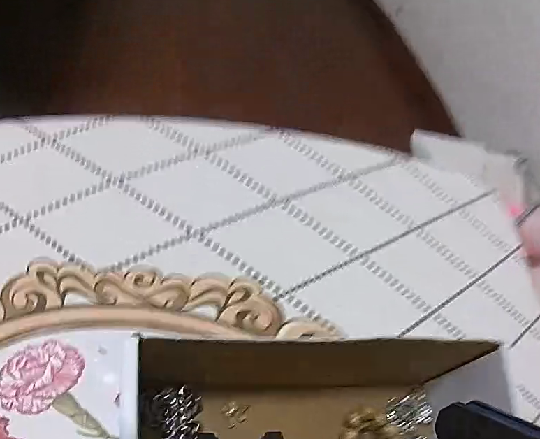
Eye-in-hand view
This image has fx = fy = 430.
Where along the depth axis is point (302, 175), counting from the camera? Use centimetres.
Its depth is about 30.8 cm.
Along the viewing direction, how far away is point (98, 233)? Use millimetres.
Its depth is about 237 mm.
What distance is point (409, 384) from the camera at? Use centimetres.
The camera is 23.3 cm from point (409, 384).
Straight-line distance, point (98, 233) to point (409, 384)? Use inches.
roughly 8.1 in
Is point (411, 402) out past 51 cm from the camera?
no
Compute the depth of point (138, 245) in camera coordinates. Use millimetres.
Depth: 240 mm.
